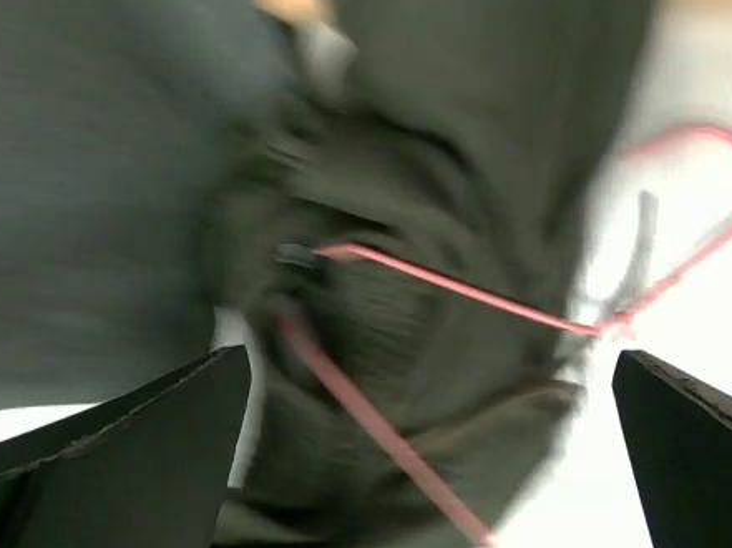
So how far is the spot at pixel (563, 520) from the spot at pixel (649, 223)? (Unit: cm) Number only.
18.8
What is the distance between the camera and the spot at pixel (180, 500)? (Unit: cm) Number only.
11.8
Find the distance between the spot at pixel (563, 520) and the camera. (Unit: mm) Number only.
371
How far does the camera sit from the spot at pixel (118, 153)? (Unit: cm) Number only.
29.8
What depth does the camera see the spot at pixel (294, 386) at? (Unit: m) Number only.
0.307
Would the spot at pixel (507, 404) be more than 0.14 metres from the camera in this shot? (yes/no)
yes
